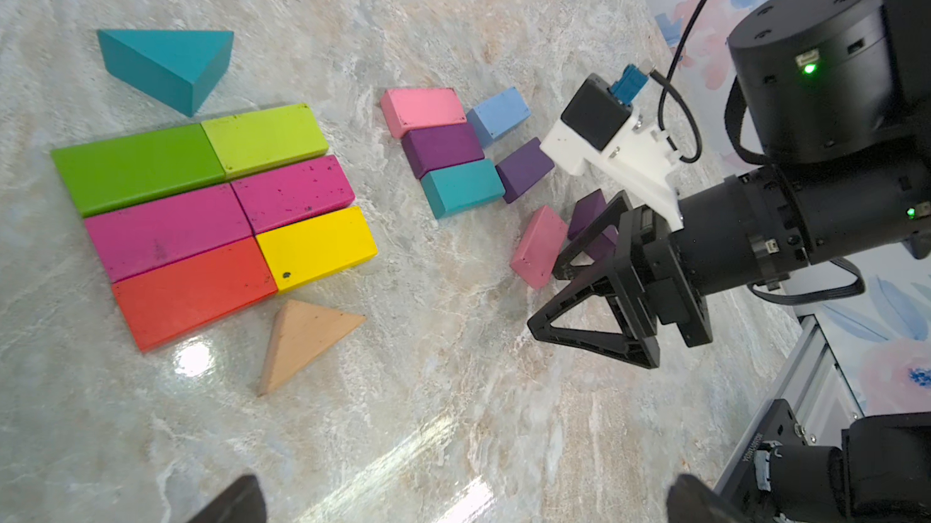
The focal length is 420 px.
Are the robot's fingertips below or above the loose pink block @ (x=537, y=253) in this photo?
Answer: Below.
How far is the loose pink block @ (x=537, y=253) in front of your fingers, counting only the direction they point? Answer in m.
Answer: 0.230 m.
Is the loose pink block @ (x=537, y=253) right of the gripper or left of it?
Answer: Right.
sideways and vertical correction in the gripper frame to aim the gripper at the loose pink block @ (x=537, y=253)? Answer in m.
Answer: 0.053 m right; 0.062 m down.
